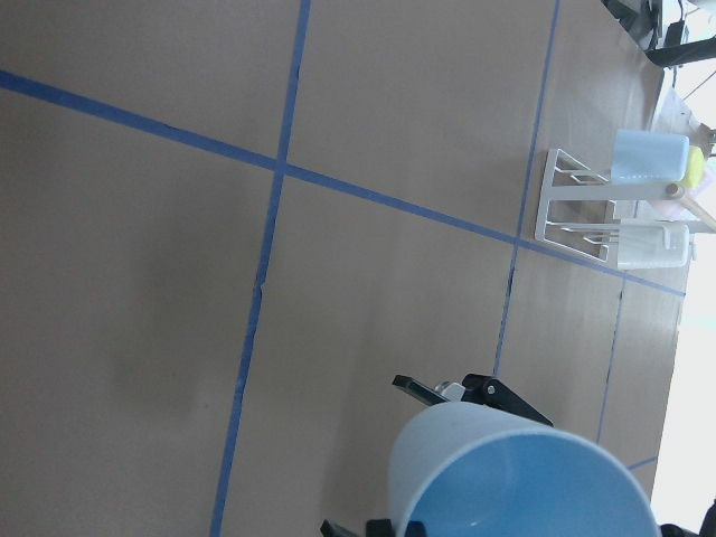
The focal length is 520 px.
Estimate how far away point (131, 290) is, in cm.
36.8
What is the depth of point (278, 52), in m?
0.427
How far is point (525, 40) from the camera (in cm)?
66.9
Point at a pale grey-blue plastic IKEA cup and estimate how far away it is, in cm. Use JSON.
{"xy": [496, 480], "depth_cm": 24.5}
